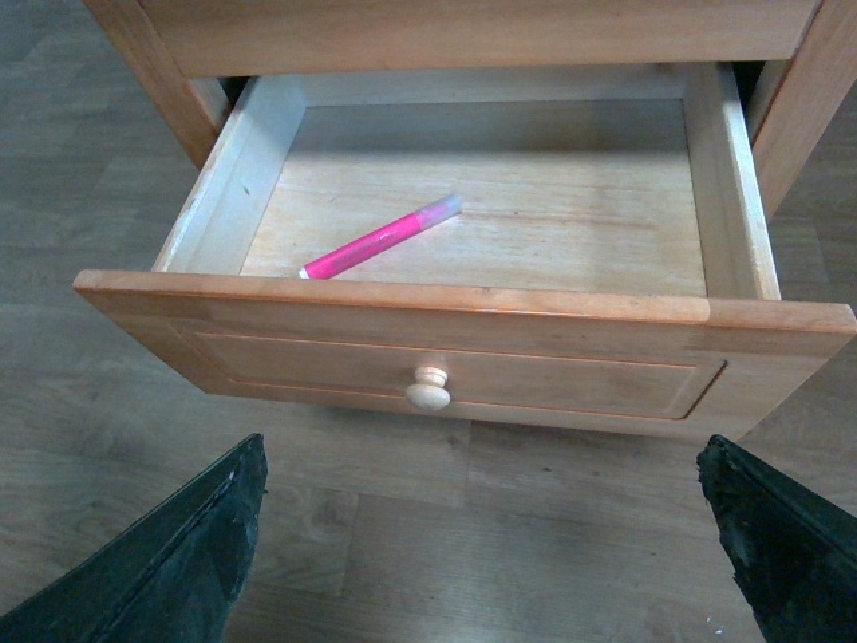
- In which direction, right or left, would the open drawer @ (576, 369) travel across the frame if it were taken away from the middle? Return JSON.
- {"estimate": "right"}
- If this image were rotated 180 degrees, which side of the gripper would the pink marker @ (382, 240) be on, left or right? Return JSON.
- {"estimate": "right"}
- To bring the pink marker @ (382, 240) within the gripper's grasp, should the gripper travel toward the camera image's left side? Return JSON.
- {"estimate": "yes"}
